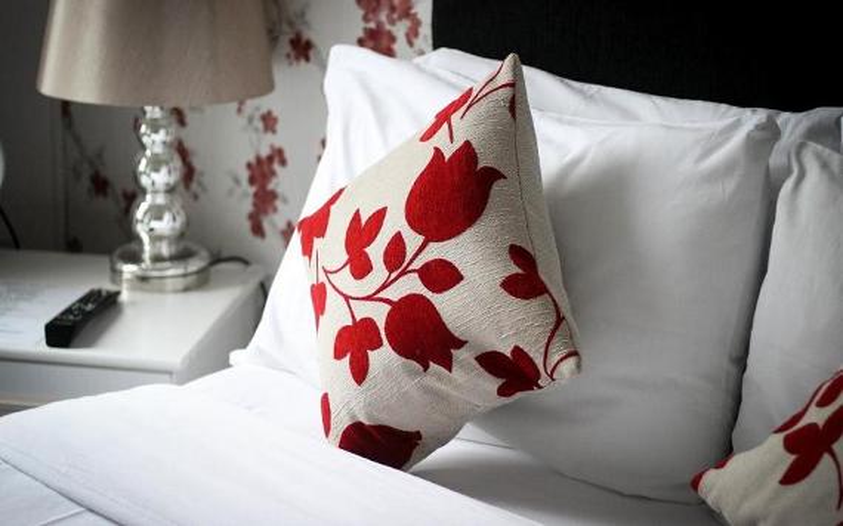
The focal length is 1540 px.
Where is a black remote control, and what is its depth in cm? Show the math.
Pixel: (77, 316)
Endpoints: (48, 340), (119, 291)
Span in pixels = sqrt((119 - 48)^2 + (340 - 291)^2) = 86 px
Real span: about 12.8 cm
Distance = focal length * real span / span in pixels = 1540 * 12.8 / 86 = 229.2 cm
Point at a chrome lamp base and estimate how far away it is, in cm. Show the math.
Pixel: (158, 217)
Endpoints: (157, 107), (161, 291)
Span in pixels = sqrt((161 - 157)^2 + (291 - 107)^2) = 184 px
Real span: about 30.2 cm
Distance = focal length * real span / span in pixels = 1540 * 30.2 / 184 = 252.8 cm
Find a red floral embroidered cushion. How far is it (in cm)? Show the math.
Pixel: (438, 279)
Endpoints: (382, 463), (512, 55)
Span in pixels = sqrt((512 - 382)^2 + (463 - 55)^2) = 428 px
Real span: about 49.7 cm
Distance = focal length * real span / span in pixels = 1540 * 49.7 / 428 = 178.8 cm
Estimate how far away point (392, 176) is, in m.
1.866
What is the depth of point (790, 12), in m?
2.083
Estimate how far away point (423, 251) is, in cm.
178.6
